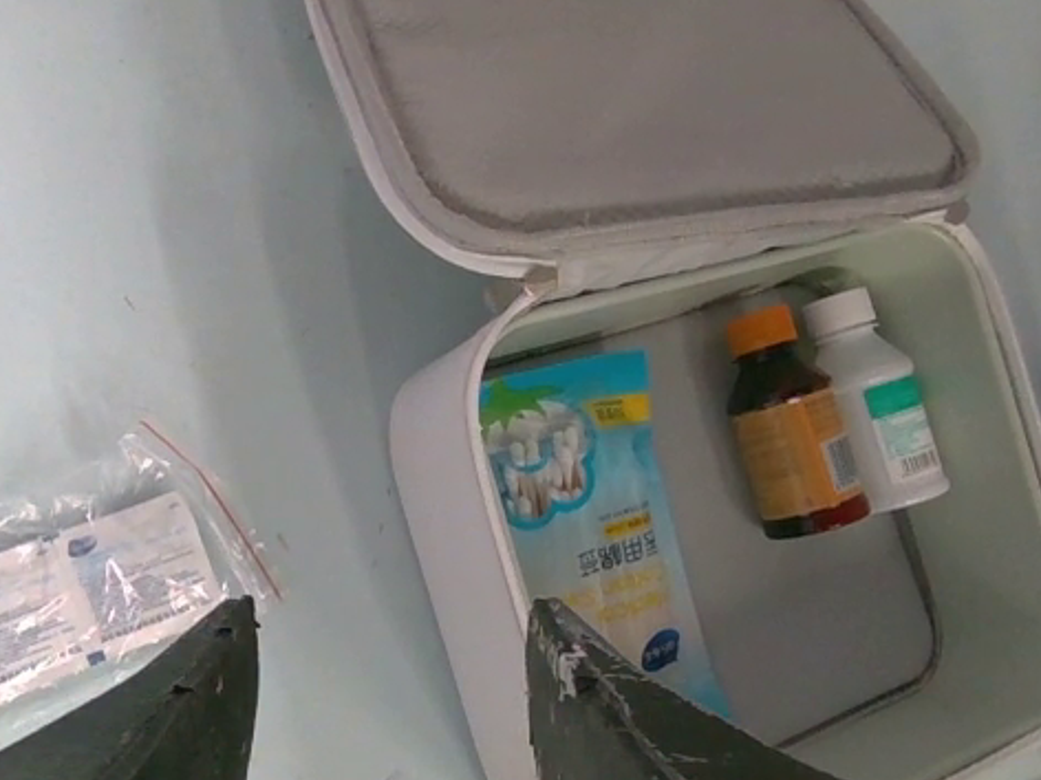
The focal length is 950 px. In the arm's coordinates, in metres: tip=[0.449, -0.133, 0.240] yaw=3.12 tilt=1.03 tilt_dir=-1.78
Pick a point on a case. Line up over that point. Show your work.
Case: at (656, 142)
Where the gripper would land: (219, 624)
Gap right in the picture ≈ 0.145 m
Gap up in the picture ≈ 0.176 m
Picture right, in the arm's axes = (cos(yaw), sin(yaw)) = (cos(3.12), sin(3.12)) = (-1.000, 0.022)
Picture up, in the arm's axes = (-sin(yaw), cos(yaw)) = (-0.022, -1.000)
Move = gap right × picture right + gap up × picture up = 0.145 × (-1.000, 0.022) + 0.176 × (-0.022, -1.000) = (-0.149, -0.173) m
Target = tip + move = (0.449, -0.133) + (-0.149, -0.173) = (0.300, -0.306) m
Distance to move = √((-0.149)² + (-0.173)²) = 0.228 m
Lined up before moving (within 0.02 m)? 0.228 ≥ 0.02, so no
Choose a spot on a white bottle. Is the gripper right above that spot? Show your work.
White bottle: at (863, 362)
Where the gripper would land: (219, 624)
Gap right in the picture ≈ 0.275 m
Gap up in the picture ≈ 0.115 m
Picture right, in the arm's axes = (cos(yaw), sin(yaw)) = (cos(3.12), sin(3.12)) = (-1.000, 0.022)
Picture up, in the arm's axes = (-sin(yaw), cos(yaw)) = (-0.022, -1.000)
Move = gap right × picture right + gap up × picture up = 0.275 × (-1.000, 0.022) + 0.115 × (-0.022, -1.000) = (-0.278, -0.109) m
Target = tip + move = (0.449, -0.133) + (-0.278, -0.109) = (0.171, -0.242) m
Distance to move = √((-0.278)² + (-0.109)²) = 0.299 m
Lined up (within 0.02 m)? 0.299 ≥ 0.02, so no
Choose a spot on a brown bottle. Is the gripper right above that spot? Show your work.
Brown bottle: at (786, 413)
Where the gripper would land: (219, 624)
Gap right in the picture ≈ 0.230 m
Gap up in the picture ≈ 0.089 m
Picture right, in the arm's axes = (cos(yaw), sin(yaw)) = (cos(3.12), sin(3.12)) = (-1.000, 0.022)
Picture up, in the arm's axes = (-sin(yaw), cos(yaw)) = (-0.022, -1.000)
Move = gap right × picture right + gap up × picture up = 0.230 × (-1.000, 0.022) + 0.089 × (-0.022, -1.000) = (-0.232, -0.084) m
Target = tip + move = (0.449, -0.133) + (-0.232, -0.084) = (0.217, -0.217) m
Distance to move = √((-0.232)² + (-0.084)²) = 0.247 m
Lined up (within 0.02 m)? 0.247 ≥ 0.02, so no
